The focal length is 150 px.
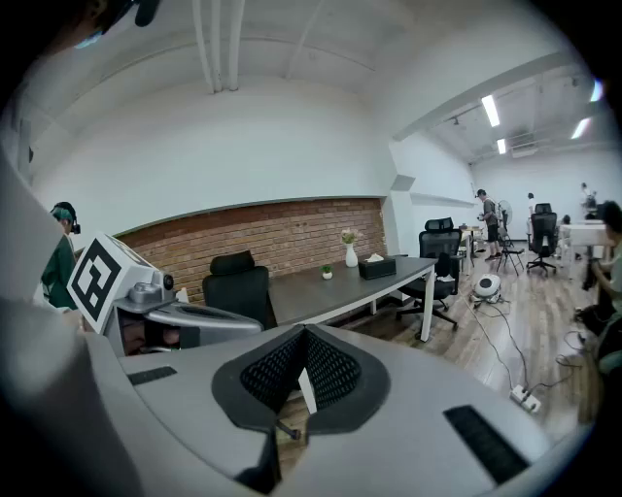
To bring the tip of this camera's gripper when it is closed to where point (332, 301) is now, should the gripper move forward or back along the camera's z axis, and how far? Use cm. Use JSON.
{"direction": "forward", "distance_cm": 54.0}

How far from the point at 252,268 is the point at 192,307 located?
2.997ft

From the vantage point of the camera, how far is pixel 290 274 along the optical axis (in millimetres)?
1303

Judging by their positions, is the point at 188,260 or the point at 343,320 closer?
the point at 188,260

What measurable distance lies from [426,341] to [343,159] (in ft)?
6.339

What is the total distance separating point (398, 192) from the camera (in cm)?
159.5

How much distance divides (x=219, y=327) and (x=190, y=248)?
1.303m

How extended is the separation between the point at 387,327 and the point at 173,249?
214.9 centimetres

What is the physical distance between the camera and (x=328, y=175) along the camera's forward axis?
4.294ft

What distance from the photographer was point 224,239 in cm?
112.9

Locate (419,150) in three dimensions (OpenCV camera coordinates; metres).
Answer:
(1.932, -1.784, 1.919)

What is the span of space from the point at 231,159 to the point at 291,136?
0.595 m

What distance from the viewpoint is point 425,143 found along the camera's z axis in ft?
6.667

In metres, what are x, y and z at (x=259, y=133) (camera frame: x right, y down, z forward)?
(-0.455, -1.065, 1.065)

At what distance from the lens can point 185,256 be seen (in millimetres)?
1005

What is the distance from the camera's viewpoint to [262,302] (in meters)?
0.964

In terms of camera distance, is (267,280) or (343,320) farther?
(343,320)

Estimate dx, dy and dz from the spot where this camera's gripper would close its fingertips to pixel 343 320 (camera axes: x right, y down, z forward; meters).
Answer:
(0.401, 0.752, 1.487)

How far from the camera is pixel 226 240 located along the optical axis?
1.135 metres

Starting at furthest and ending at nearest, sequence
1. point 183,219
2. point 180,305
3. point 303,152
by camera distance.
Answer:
point 303,152 > point 183,219 > point 180,305

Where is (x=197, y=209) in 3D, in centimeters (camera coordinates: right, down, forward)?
(-85.2, -32.6, 93.5)

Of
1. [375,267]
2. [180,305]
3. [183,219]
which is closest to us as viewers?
[180,305]

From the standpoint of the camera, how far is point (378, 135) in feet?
4.790

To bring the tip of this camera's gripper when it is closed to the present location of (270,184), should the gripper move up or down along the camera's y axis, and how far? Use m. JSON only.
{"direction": "up", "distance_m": 0.607}

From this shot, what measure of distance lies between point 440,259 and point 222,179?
2240 millimetres

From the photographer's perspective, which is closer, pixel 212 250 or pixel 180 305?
pixel 180 305

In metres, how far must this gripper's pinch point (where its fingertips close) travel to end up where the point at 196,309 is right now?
0.134
